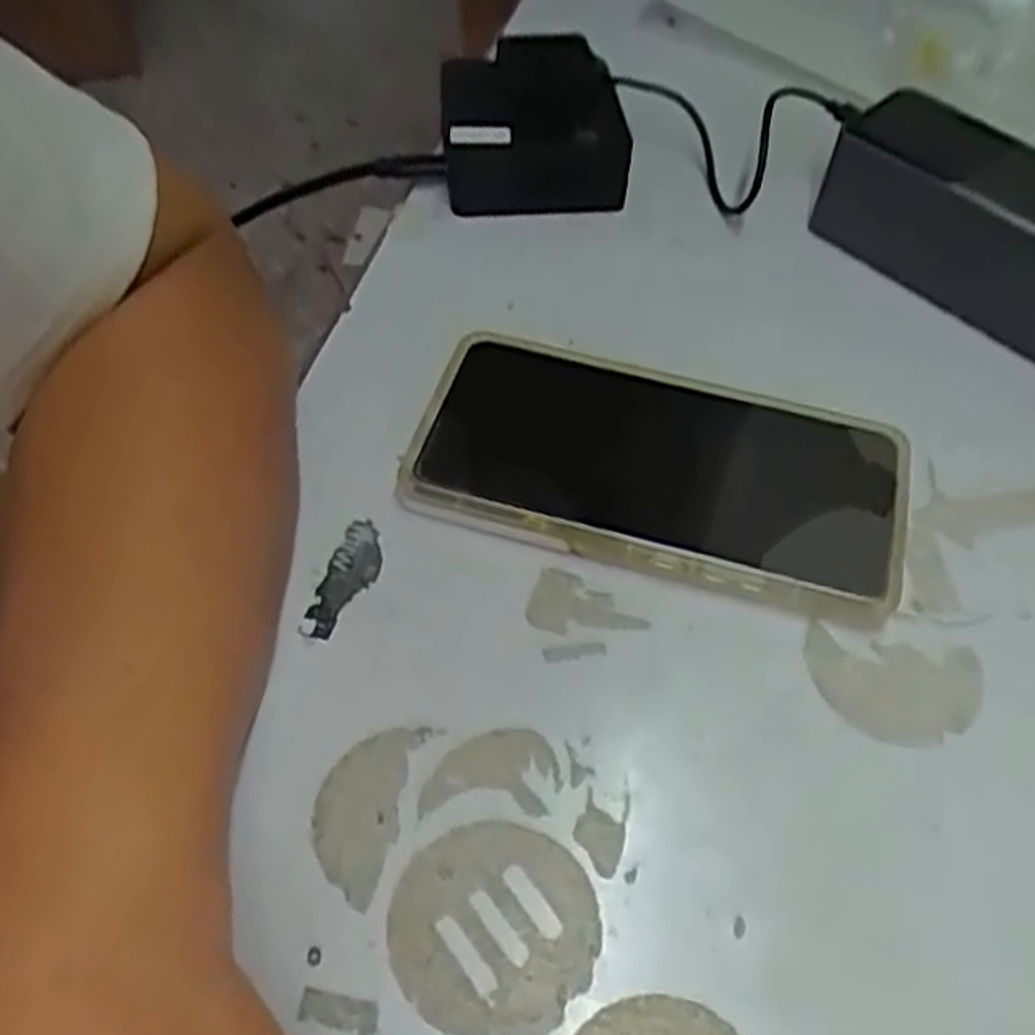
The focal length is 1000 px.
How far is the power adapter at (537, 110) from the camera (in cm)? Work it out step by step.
Opposite edges: (441, 134), (631, 135)
True span across the line of sight: about 8.6 cm
Span in the image = sqrt((631 - 441)^2 + (135 - 134)^2) = 190 px
Distance from the camera = focal length * true span / span in the image = 1000 * 8.6 / 190 = 45.3 cm
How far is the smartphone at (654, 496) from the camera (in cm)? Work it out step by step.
Opposite edges: (424, 412), (907, 536)
True span across the line of sight: about 17.4 cm
Span in the image = sqrt((907 - 424)^2 + (536 - 412)^2) = 499 px
Distance from the camera = focal length * true span / span in the image = 1000 * 17.4 / 499 = 34.9 cm
